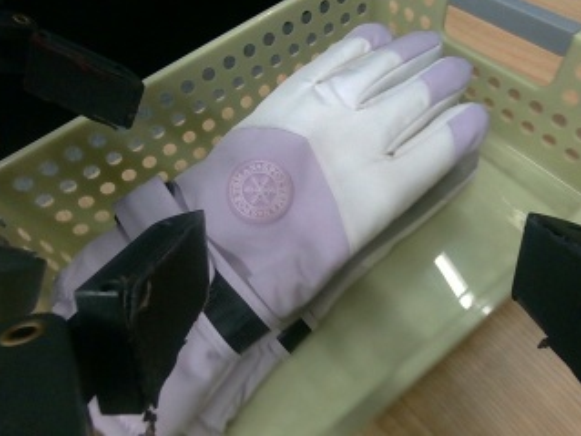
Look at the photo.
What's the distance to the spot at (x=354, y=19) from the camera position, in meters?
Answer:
That's 0.268 m.
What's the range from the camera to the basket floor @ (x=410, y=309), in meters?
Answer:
0.208 m from the camera.
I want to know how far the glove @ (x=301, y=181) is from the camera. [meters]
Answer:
Close to 0.187 m.
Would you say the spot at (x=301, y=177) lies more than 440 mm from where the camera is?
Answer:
No.
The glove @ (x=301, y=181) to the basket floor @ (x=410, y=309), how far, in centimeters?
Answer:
They're about 9.1 cm apart.
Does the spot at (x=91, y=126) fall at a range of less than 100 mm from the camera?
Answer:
No.
